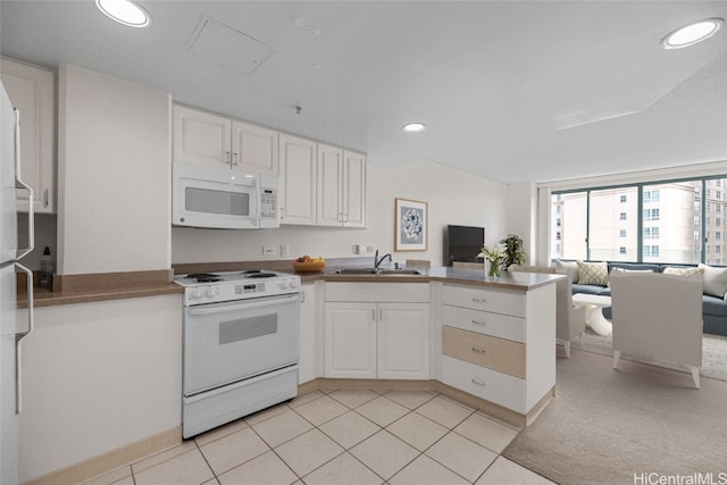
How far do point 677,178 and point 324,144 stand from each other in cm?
582

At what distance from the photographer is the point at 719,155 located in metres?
4.33

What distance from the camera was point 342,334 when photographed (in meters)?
2.60

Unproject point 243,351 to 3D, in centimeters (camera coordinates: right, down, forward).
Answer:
(-80, 73, 216)

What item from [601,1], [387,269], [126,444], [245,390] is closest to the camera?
[601,1]

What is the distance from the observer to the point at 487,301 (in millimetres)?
2268

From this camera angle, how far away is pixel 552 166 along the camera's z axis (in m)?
4.92

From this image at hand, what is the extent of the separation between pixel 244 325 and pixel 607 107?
3.16m

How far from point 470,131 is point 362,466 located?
273cm

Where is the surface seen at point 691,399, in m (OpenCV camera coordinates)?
(2.48, 1.19, 2.45)

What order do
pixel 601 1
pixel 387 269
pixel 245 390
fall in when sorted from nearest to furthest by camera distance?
pixel 601 1, pixel 245 390, pixel 387 269

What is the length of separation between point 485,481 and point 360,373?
1.17m

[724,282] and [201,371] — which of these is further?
[724,282]

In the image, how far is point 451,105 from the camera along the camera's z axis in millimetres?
2361

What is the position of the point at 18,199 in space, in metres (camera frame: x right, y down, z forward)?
(-1.83, -0.23, 1.72)

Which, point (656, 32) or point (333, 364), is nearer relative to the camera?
point (656, 32)

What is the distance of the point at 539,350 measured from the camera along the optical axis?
2.23m

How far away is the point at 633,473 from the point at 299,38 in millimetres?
2779

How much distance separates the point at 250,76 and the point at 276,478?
88.3 inches

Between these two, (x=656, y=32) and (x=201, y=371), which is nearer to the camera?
(x=656, y=32)

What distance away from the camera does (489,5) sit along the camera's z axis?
135 cm

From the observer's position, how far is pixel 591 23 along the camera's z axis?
147 centimetres

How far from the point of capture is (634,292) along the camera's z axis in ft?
9.30
